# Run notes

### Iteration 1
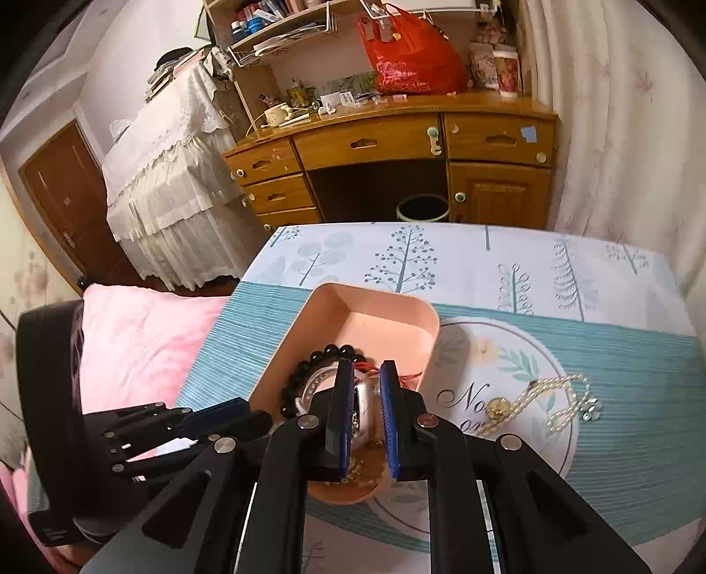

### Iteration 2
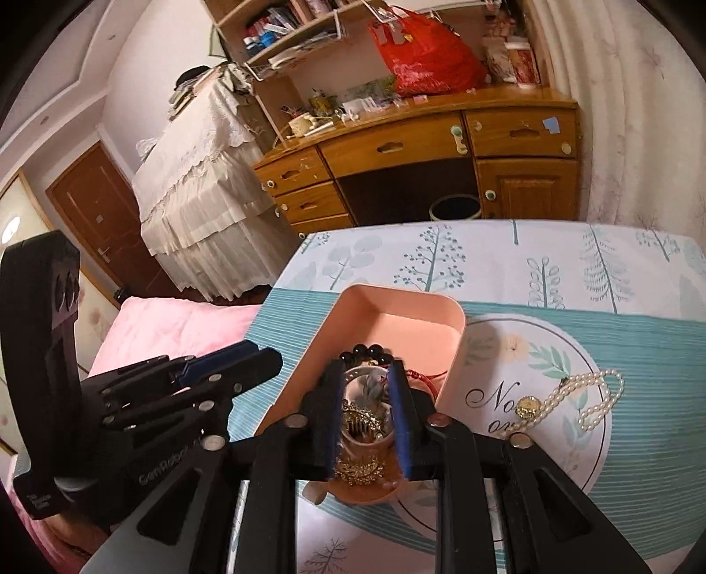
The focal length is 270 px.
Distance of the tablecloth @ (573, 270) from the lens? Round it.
About 22 centimeters.
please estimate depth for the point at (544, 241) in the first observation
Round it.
About 28 centimeters.
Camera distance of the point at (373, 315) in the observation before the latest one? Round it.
About 27 centimeters.
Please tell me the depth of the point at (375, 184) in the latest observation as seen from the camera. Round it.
About 112 centimeters.
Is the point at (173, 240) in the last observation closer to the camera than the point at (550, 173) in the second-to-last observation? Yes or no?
No.
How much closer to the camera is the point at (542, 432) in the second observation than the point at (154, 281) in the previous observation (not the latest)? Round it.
196 centimeters.
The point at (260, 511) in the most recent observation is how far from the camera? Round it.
About 4 centimeters.
